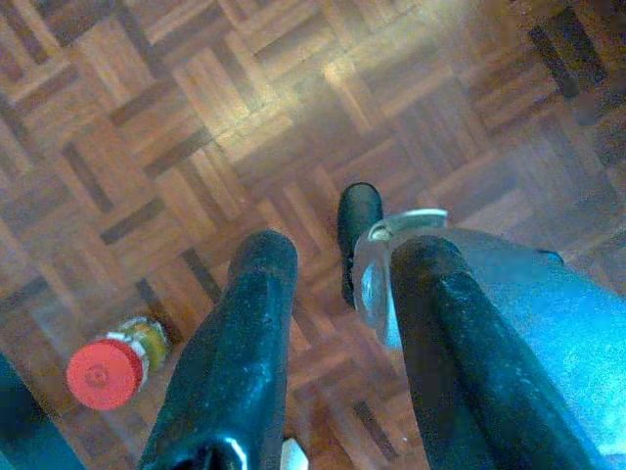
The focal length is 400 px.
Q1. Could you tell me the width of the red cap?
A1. 10.1 centimetres

